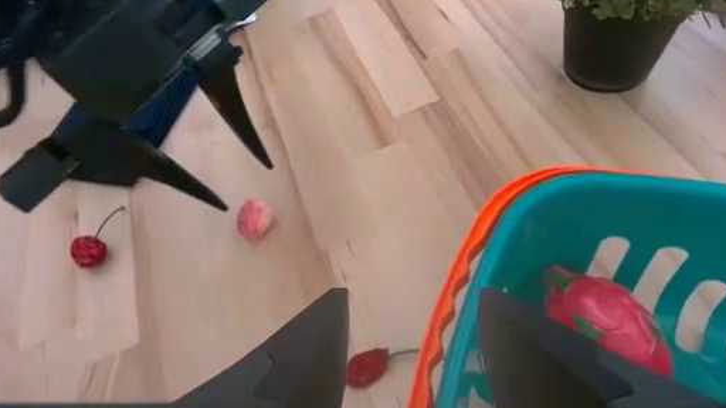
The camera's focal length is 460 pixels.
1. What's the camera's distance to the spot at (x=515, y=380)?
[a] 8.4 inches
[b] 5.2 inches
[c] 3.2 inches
c
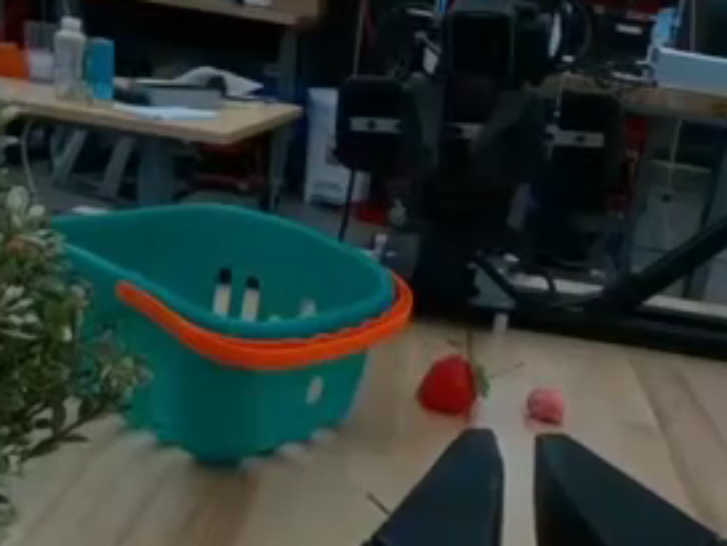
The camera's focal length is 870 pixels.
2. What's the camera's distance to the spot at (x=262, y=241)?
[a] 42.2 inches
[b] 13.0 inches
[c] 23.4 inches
c
